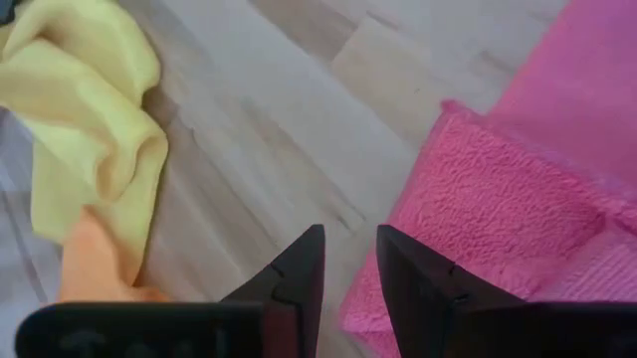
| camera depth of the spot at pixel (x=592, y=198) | 0.117 m |
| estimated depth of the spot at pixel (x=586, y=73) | 0.127 m |
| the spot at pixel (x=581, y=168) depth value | 0.121 m |
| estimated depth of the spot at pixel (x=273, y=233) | 0.202 m |
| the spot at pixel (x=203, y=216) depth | 0.230 m |
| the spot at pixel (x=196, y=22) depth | 0.244 m |
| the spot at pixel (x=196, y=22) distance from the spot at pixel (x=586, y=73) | 0.244 m |
